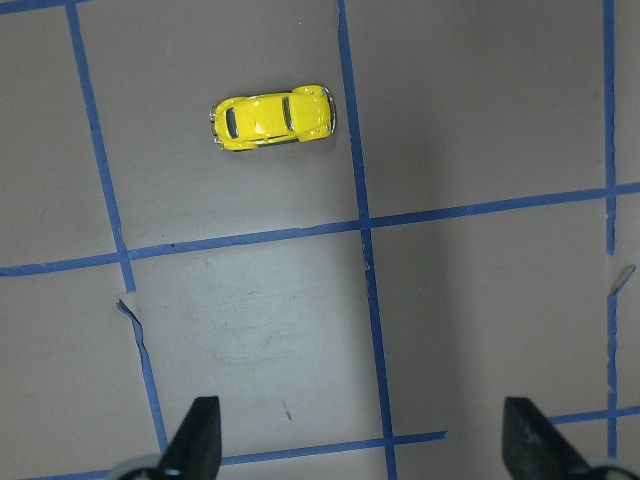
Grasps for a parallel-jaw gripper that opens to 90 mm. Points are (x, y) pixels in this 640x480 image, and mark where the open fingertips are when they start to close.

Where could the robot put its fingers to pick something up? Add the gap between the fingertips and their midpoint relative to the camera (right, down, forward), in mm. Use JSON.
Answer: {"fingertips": [[268, 84], [279, 156]], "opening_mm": 66, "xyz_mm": [-47, -111, 432]}

